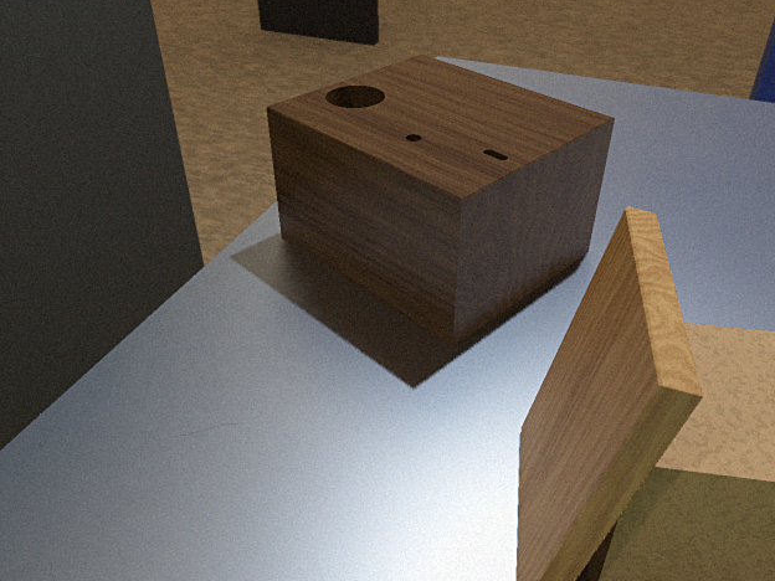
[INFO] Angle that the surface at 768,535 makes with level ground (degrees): 90°
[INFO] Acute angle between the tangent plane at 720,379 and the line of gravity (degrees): 90°
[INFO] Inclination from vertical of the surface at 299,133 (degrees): 0°
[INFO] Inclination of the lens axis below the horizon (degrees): 37°
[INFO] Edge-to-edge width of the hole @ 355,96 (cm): 2.5 cm
